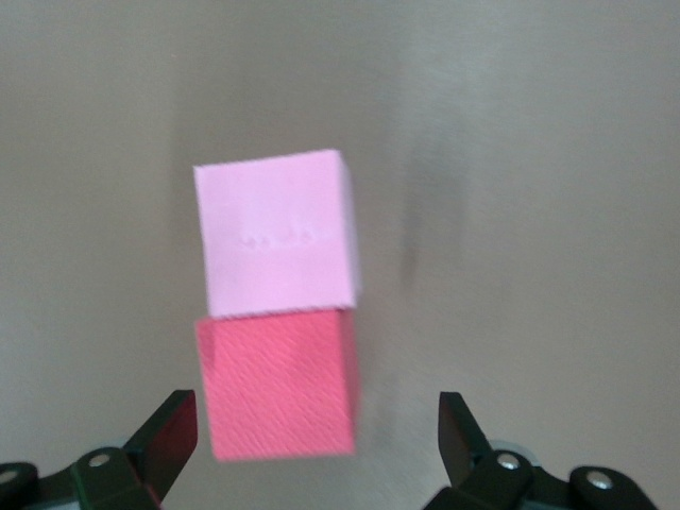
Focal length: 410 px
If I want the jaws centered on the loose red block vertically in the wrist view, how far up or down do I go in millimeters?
up by 10 mm
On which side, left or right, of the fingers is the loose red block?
left
